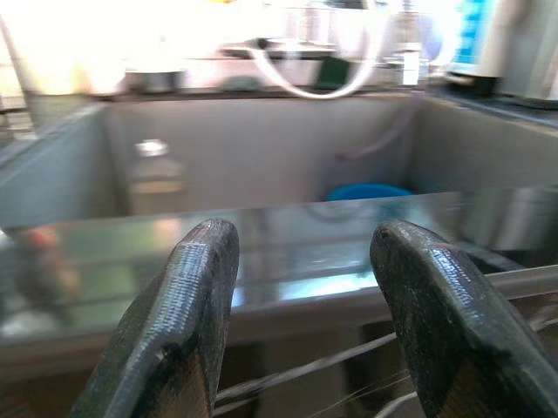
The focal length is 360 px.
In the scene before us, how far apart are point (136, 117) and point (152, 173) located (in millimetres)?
91

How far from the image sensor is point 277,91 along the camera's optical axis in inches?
22.76

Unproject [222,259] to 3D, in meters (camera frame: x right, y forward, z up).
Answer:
(-0.013, 0.080, -0.012)

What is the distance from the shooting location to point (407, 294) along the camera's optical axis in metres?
0.078

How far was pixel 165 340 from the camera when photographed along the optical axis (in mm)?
56

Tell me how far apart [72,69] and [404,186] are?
58.6cm

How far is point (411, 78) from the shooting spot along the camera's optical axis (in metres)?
0.437

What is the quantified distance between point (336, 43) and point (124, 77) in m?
0.353

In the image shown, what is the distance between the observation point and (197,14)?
0.561 meters

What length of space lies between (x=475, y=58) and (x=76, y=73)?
2.023ft

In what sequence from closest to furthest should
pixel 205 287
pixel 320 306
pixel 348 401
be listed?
1. pixel 205 287
2. pixel 320 306
3. pixel 348 401

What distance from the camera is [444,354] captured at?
0.063 m

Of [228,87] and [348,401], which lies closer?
[348,401]

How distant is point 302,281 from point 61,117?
1.327 ft

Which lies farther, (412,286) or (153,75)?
(153,75)

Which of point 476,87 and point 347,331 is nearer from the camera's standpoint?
point 347,331

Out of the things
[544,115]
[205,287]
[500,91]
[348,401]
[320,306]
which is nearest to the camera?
[205,287]

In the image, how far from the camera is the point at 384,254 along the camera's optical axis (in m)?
0.094

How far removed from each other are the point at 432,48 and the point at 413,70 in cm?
12.9

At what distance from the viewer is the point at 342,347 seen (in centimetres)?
14.2

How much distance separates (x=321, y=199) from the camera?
67.1cm

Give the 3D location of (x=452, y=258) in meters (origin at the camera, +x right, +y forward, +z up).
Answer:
(0.034, 0.069, -0.010)

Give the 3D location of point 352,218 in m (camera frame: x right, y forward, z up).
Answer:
(0.036, 0.176, -0.006)
